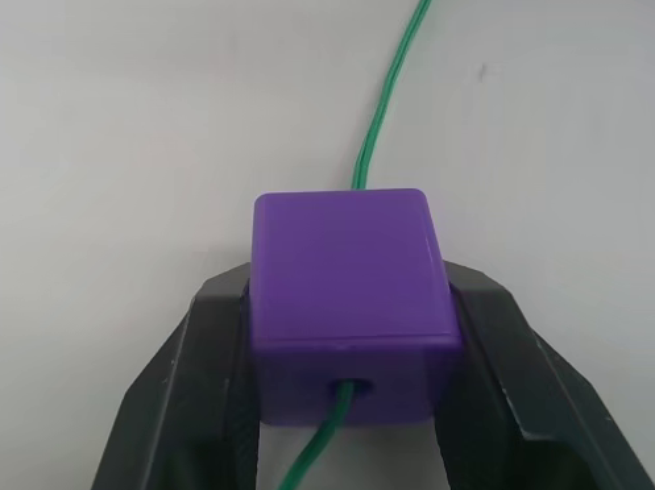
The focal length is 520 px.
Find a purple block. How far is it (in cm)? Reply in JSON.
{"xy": [352, 302], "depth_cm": 7.2}
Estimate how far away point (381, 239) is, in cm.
7.8
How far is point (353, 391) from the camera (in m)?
0.078
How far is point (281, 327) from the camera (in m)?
0.071
